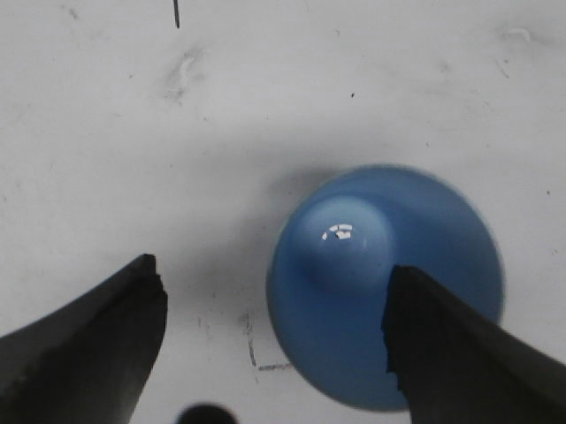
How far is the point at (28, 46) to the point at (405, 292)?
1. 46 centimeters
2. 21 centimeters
2.
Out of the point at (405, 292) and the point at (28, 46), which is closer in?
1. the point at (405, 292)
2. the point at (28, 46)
1.
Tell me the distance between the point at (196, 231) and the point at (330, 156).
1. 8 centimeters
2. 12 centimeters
1.
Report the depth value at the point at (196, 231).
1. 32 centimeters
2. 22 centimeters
2.
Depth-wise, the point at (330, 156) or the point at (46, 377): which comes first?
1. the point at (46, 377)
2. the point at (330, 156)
1.
